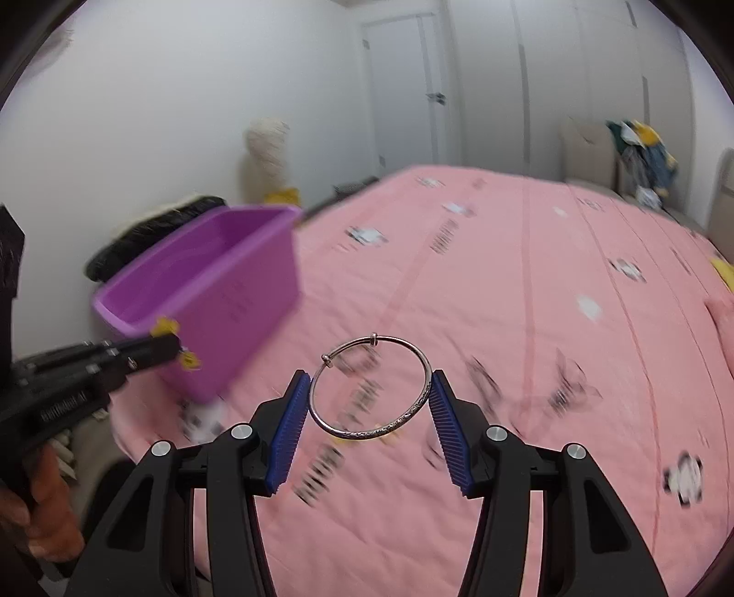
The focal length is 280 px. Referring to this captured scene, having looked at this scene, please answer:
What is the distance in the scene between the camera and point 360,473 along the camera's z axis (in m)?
0.290

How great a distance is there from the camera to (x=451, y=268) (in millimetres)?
591

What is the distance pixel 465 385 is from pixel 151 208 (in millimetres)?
1707

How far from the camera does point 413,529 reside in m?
0.229

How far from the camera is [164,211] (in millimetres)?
1019

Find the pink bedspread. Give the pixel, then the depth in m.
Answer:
[528,284], 0.523 m

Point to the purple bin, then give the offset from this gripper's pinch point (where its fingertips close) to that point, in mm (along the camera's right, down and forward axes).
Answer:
(239, 294), offset (-187, -65, 246)

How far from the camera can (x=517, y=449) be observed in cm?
6.7

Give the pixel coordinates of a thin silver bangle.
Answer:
(369, 387)

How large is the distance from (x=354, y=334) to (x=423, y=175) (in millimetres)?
1092

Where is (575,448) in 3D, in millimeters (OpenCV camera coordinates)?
(64, 42, 62)

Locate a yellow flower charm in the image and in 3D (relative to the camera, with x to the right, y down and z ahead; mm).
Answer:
[166, 327], at (-132, 9, 150)

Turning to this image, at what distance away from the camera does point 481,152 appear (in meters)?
1.831

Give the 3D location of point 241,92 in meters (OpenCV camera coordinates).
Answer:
(-0.871, -1.509, 1.337)

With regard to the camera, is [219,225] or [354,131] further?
[354,131]

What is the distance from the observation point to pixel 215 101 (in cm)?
121.6

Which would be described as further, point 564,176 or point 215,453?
point 564,176

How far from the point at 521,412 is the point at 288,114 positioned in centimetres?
239.0

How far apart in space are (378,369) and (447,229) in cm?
50.0

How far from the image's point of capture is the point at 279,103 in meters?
1.638

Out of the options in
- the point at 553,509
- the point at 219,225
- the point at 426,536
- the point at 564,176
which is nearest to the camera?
the point at 553,509
